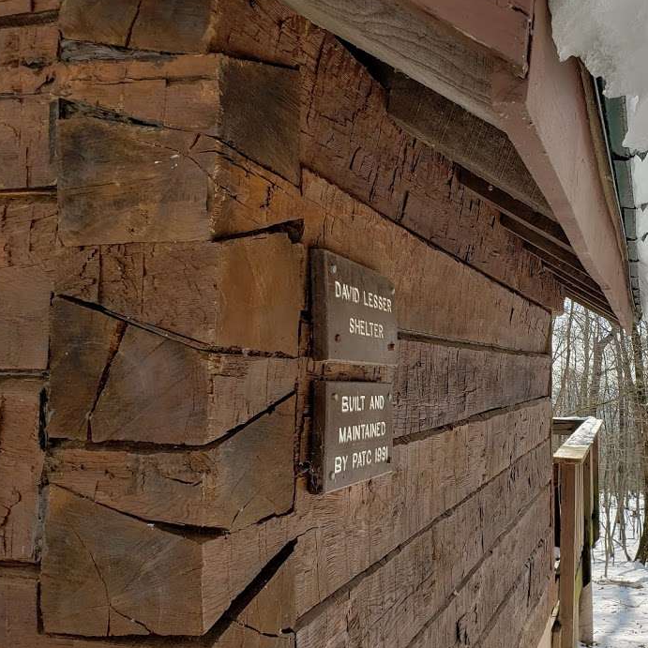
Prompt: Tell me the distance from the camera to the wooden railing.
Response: ~484 cm

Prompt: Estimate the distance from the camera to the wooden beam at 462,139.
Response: ~225 cm

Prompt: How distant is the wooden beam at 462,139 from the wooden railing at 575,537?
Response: ~302 cm

